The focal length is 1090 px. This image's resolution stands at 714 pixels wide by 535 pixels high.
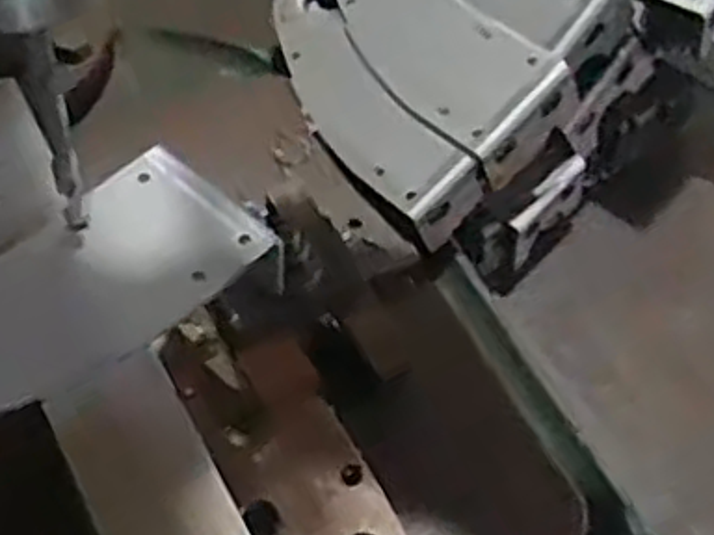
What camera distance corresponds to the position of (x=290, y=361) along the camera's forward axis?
0.46m

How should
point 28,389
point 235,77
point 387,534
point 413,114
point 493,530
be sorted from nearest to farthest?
point 28,389, point 387,534, point 493,530, point 413,114, point 235,77

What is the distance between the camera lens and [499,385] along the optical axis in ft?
1.60

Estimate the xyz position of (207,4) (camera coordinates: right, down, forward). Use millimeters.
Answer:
(-108, -190, 796)

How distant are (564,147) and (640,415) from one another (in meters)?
0.15

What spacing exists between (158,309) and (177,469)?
58 mm

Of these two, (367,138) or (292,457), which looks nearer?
(292,457)

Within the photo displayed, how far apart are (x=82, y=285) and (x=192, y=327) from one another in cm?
10.6

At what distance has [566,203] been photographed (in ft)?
1.96

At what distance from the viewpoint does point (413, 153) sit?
53.5 cm

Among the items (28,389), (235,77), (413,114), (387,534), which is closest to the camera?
(28,389)

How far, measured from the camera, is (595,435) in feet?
1.83

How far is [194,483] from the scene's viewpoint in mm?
323

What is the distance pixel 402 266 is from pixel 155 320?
0.19 metres

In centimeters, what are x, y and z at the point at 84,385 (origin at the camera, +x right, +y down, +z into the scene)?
(-8.6, 3.7, 33.9)

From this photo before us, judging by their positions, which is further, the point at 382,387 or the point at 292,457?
the point at 382,387

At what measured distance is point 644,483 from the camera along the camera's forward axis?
0.55 meters

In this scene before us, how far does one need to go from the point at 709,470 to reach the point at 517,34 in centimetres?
23.5

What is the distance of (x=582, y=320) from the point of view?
0.58 m

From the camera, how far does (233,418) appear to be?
44.1 cm

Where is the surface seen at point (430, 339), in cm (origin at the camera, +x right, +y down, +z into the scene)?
(3.3, 3.2, 48.6)

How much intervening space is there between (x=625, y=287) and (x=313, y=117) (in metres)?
0.19

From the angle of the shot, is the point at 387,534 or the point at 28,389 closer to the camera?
the point at 28,389
